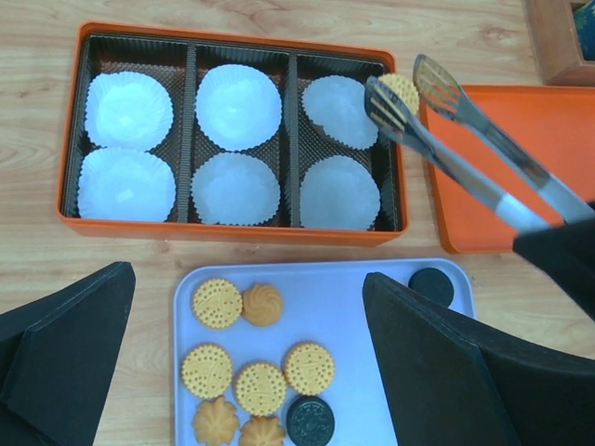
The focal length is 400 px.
camera depth of the golden cookie at (x=207, y=366) - 0.366 m
gripper opening for the golden cookie at (x=207, y=366) - 0.046 m
farther object (the orange lid | the orange box at (x=174, y=55)) - the orange lid
